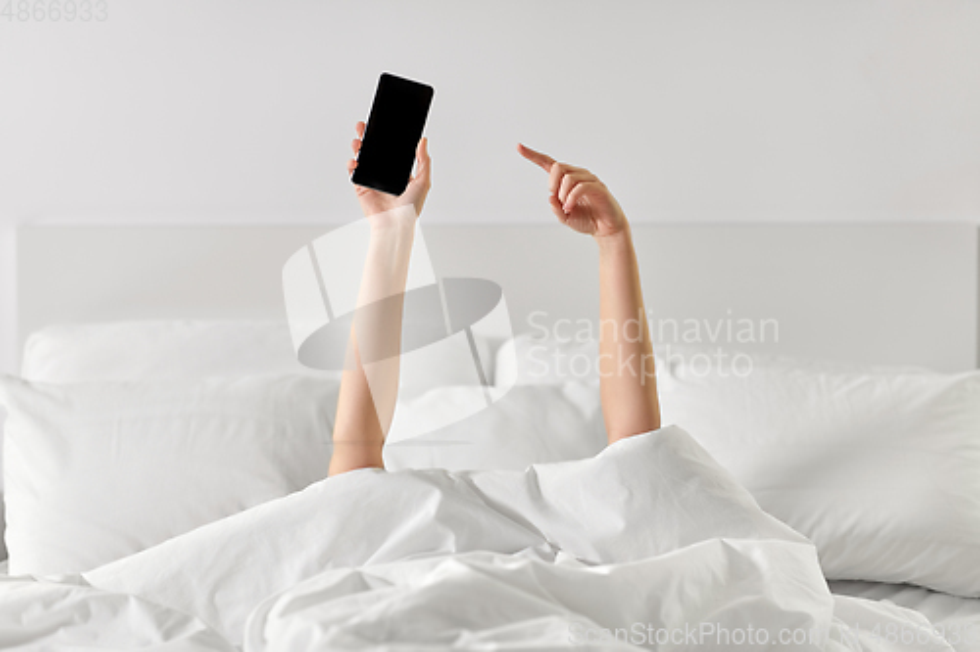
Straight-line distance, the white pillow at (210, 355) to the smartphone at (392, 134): 0.50 m.
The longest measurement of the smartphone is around 0.14 m.
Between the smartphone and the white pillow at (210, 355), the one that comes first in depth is the smartphone.
